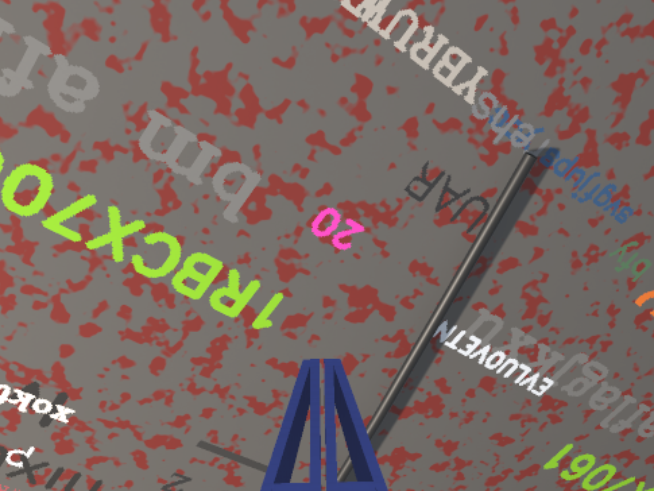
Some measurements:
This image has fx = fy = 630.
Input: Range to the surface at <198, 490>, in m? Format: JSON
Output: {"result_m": 0.229}
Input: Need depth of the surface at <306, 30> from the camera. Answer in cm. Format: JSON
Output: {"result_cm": 15.5}
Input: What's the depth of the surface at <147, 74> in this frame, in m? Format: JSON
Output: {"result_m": 0.155}
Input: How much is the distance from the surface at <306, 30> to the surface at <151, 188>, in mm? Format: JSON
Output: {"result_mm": 58}
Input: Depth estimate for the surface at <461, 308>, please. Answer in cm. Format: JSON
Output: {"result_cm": 20.5}
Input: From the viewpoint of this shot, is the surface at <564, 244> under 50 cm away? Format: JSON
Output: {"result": true}
